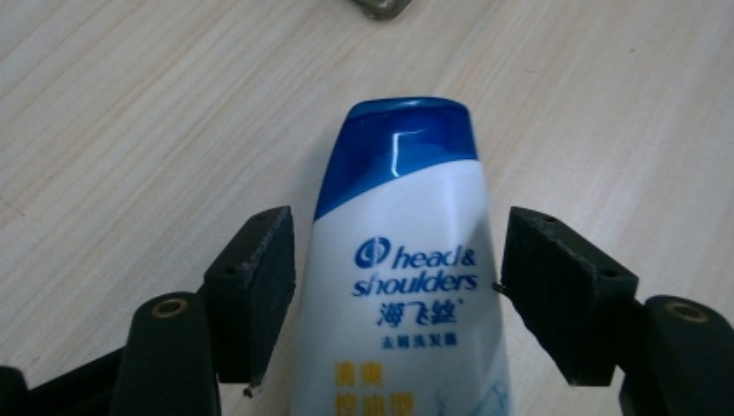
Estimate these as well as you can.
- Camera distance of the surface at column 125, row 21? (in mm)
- Around 150mm
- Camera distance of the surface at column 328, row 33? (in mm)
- Around 155mm
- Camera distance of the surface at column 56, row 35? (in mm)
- Around 147mm
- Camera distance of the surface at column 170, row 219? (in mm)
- Around 133mm
